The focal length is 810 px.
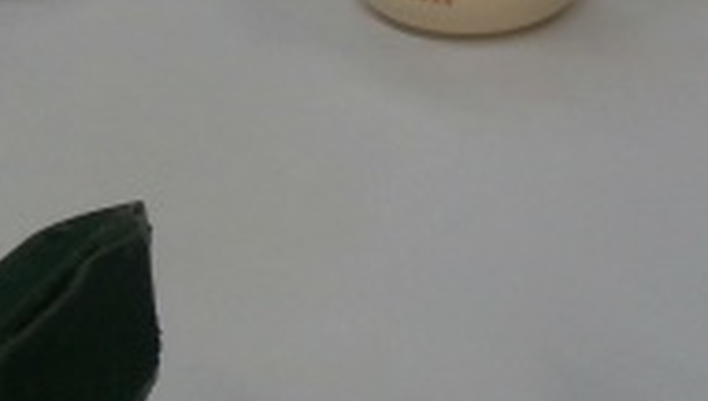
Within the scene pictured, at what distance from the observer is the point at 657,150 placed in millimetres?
260

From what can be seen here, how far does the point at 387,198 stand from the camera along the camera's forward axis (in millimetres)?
251

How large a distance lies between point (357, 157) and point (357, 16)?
102mm

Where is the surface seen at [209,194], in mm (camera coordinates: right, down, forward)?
(-45, -2, 259)

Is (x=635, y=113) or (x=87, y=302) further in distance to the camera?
(x=635, y=113)

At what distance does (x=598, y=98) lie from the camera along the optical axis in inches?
11.24

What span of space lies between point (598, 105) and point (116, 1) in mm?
222

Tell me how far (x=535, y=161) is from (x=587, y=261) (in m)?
0.048

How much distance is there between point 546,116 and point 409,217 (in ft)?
0.234

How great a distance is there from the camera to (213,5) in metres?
0.364

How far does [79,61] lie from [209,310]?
0.518 ft

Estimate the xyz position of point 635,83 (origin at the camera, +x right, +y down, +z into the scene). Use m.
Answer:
(0.105, -0.043, 0.293)

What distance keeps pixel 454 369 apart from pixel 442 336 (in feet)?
0.035

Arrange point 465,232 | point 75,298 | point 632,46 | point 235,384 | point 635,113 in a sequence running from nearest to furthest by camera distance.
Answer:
1. point 75,298
2. point 235,384
3. point 465,232
4. point 635,113
5. point 632,46

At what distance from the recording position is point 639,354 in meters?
0.196

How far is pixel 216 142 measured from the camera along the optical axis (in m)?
0.282

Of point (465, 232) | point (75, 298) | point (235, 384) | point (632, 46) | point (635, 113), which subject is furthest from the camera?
point (632, 46)

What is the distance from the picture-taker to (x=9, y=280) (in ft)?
0.246

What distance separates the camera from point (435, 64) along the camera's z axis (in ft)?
1.023

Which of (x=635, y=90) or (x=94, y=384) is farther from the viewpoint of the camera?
(x=635, y=90)

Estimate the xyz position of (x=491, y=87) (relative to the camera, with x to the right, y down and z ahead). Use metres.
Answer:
(0.051, -0.042, 0.296)

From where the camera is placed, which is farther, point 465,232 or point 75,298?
point 465,232

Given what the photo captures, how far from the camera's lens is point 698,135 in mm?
264
